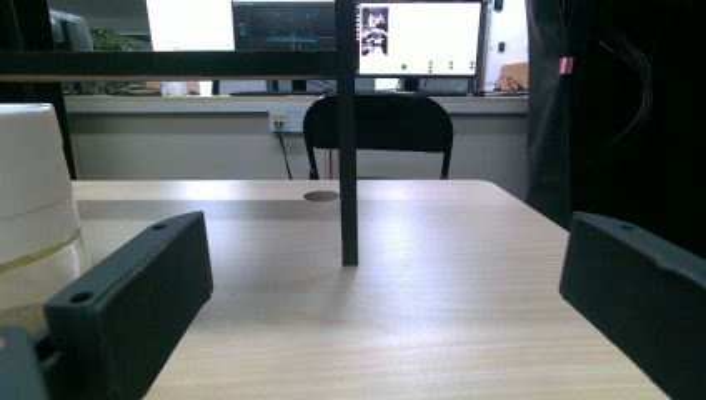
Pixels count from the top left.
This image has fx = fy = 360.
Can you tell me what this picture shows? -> A robot gripper's open dark jaws are over a light wooden table with a jar on the left, and a black chair and computer monitors are in the background.
Please verify whether the lens is less than 60 cm from the spot at pixel (x=372, y=145). Reply YES or NO. -> NO
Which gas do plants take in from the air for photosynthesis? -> Carbon dioxide
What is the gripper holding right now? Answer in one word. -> Nothing
Does the white-lidded jar seen at (x=29, y=200) appear deeper in the image than the spot at pixel (x=581, y=329)? Reply YES or NO. -> NO
How much deeper does the spot at pixel (x=345, y=79) sit in the image than the spot at pixel (x=665, y=292)? -> Relative to the camera, the spot at pixel (x=345, y=79) is deeper than the spot at pixel (x=665, y=292) by 16.7 cm.
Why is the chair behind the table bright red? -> The chair behind the table is black, not red.
